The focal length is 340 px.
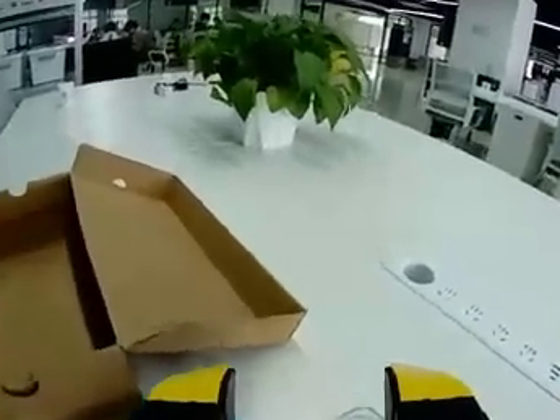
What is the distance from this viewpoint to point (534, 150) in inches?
87.63

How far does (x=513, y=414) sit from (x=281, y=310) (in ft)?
0.805

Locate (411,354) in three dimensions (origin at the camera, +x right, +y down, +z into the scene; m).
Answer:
(0.124, 0.139, 0.290)

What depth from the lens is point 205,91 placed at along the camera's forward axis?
1.219 m

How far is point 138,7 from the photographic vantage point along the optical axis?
5238 millimetres

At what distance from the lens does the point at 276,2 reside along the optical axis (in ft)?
18.471

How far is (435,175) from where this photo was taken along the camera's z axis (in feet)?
2.234

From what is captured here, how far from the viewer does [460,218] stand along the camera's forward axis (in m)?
0.531

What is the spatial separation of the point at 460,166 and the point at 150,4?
659.1 centimetres

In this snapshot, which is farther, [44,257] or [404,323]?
[44,257]

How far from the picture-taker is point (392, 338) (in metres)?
0.309

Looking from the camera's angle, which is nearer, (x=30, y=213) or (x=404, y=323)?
(x=404, y=323)

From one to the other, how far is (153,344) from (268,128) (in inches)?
22.35

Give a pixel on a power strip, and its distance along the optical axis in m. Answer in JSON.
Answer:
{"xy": [487, 323], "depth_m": 0.321}

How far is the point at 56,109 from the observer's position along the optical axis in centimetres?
101.0

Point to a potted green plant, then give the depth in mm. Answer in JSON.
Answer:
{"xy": [275, 72], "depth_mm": 590}

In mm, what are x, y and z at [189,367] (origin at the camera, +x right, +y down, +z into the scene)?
(-81, 135, 267)

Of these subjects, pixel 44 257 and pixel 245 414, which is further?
pixel 44 257

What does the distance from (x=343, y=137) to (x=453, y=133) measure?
272.2cm
